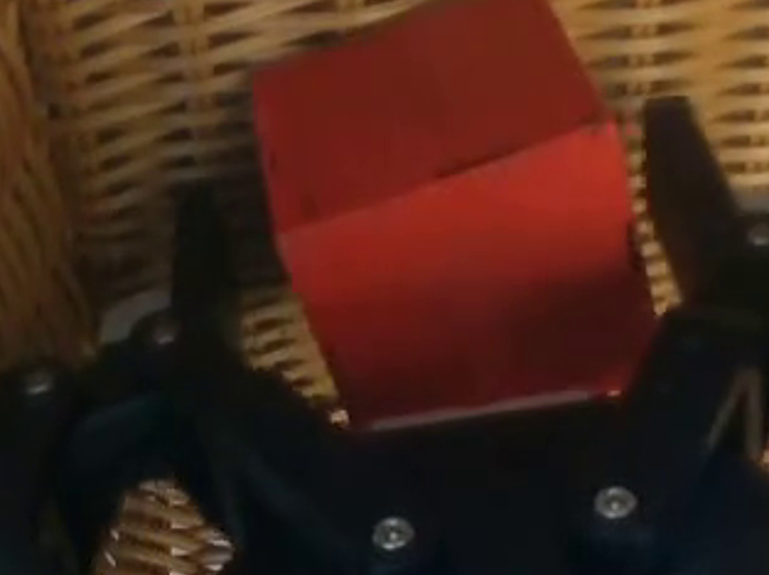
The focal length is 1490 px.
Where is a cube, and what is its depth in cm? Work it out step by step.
Pixel: (450, 190)
Edges: (274, 232), (628, 175)
Size in pixels = √((628 − 274)² + (232 − 175)²) = 359 px
Physical size ≈ 5.0 cm
Depth = focal length × physical size ÷ size in pixels = 1490 × 5.0 ÷ 359 = 20.8 cm
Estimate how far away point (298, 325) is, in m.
0.288
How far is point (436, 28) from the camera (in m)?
0.238
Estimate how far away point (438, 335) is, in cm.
22.3
